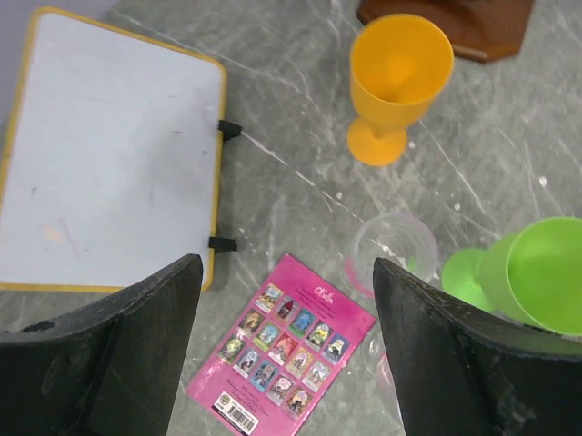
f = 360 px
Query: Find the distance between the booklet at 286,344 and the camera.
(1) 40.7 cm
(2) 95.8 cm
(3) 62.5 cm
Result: 1
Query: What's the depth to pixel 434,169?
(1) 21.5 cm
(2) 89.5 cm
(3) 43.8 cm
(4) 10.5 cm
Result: 3
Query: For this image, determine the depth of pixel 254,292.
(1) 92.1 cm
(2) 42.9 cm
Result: 2
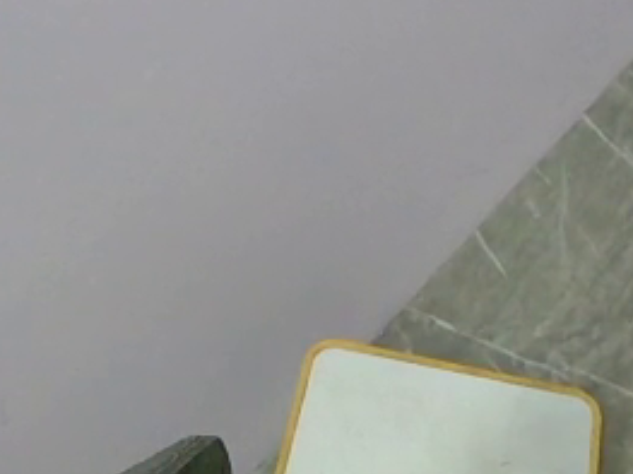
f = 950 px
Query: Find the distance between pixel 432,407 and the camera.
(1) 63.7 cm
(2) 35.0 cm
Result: 1
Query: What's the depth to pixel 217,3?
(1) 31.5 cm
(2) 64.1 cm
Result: 2
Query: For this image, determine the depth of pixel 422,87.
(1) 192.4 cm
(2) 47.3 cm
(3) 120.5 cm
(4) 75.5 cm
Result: 4
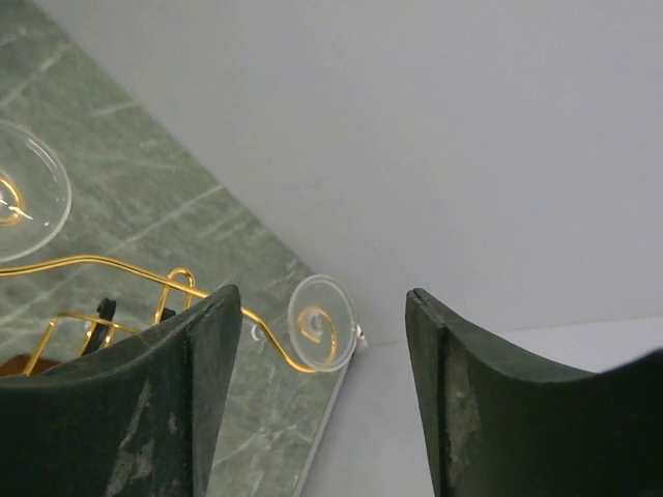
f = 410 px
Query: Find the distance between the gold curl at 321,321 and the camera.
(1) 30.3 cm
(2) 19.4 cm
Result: 1
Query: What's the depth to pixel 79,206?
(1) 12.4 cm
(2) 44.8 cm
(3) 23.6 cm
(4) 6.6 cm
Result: 2
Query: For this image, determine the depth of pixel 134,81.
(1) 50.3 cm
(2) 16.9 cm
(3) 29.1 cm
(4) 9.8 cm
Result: 1
